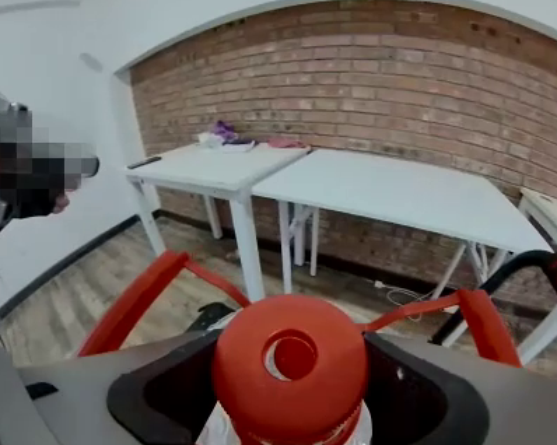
**How far does the point at <441, 230> sit from the smooth red cap at <288, 367>? Write n/a for anything that's not in the picture.**
45cm

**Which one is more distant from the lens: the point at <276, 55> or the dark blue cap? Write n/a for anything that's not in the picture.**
n/a

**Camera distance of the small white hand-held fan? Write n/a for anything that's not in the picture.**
n/a

